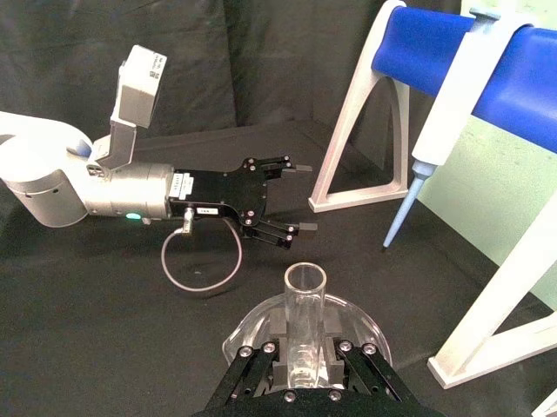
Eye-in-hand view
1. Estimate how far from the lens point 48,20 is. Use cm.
56.4 cm
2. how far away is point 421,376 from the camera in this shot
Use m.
0.309 m
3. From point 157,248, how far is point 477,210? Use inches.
27.6 in
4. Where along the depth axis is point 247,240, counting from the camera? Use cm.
45.5 cm
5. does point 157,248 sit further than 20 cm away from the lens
yes
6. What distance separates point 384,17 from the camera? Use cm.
38.7 cm
